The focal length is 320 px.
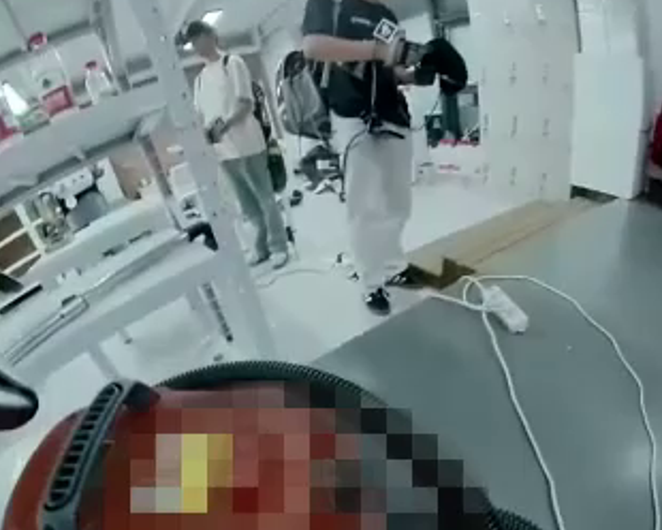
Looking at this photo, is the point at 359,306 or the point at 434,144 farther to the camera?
the point at 434,144

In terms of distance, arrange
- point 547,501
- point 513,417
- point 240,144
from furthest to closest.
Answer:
point 240,144, point 513,417, point 547,501

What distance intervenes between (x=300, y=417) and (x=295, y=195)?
429.7cm

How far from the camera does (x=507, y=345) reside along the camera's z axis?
847mm

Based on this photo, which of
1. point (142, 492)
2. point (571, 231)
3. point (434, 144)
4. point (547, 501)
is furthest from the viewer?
point (434, 144)

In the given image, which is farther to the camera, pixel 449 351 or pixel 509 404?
pixel 449 351

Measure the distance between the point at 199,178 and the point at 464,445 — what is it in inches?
30.74

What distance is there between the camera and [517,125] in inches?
113.54

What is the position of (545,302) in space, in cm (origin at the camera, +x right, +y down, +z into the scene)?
(71.4, 8.0, 101.2)

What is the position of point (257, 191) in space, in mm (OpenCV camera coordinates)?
(-521, -551, 2423)

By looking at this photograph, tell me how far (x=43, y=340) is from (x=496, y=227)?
2363mm

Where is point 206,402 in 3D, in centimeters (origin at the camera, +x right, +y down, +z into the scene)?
(-9.7, 10.2, 22.1)

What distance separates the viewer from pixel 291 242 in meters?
2.904

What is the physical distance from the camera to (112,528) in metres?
0.118

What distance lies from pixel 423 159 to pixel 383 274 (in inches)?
116.25

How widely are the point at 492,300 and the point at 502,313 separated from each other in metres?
0.064

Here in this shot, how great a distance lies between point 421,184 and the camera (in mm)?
3960

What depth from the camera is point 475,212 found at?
2809 millimetres

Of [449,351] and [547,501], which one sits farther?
[449,351]

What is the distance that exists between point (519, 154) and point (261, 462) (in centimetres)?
350.8

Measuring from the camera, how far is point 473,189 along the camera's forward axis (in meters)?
3.469

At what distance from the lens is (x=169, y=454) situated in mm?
172

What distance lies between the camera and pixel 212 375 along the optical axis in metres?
0.329
